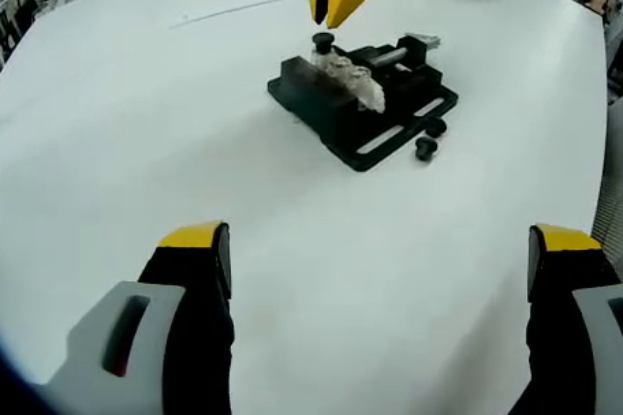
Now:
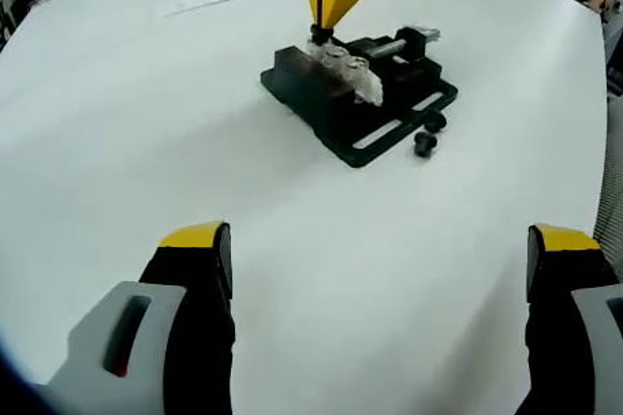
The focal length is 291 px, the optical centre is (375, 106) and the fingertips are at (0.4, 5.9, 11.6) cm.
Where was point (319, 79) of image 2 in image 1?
[323, 88]
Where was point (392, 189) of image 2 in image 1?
[395, 193]
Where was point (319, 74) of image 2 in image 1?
[323, 83]
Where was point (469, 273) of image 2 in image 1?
[470, 274]
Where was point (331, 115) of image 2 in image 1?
[335, 122]
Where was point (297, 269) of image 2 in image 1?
[300, 274]
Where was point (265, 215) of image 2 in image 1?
[271, 221]
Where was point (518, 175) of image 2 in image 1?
[518, 178]
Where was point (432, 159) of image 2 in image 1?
[433, 163]
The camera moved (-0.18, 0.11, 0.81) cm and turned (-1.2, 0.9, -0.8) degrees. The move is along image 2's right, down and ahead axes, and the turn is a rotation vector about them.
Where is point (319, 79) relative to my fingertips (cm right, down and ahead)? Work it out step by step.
In image 1: (323, 88)
Lens distortion: small
Without the rotation = (323, 88) rotated by (1.2, -0.9, 0.8) degrees = (318, 81)
Disparity in y = 81 - 79 = 2 px, too small to triangulate
Depth by eye ≈ 20.4 cm
Right of the camera = (x - centre x) * depth / focal length = (319 - 375) * 20.4 / 291 = -3.9 cm
Down from the camera = (y - centre y) * depth / focal length = (79 - 106) * 20.4 / 291 = -1.9 cm
From the fingertips = (right, down, depth) - fingertips = (-3.9, -1.9, 20.4) - (0.4, 5.9, 11.6) = (-4.3, -7.8, 8.8) cm
Between the fingers? no
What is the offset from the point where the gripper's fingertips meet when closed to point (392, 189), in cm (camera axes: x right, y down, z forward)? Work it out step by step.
In image 1: (395, 193)
Lens distortion: small
Without the rotation = (395, 193) rotated by (1.2, -0.9, 0.8) degrees = (389, 187)
Disparity in x = 389 - 392 = -3 px, too small to triangulate
Depth by eye ≈ 19.3 cm
Right of the camera = (x - centre x) * depth / focal length = (392 - 375) * 19.3 / 291 = 1.1 cm
Down from the camera = (y - centre y) * depth / focal length = (189 - 106) * 19.3 / 291 = 5.5 cm
From the fingertips = (right, down, depth) - fingertips = (1.1, 5.5, 19.3) - (0.4, 5.9, 11.6) = (0.7, -0.4, 7.7) cm
Between the fingers? no
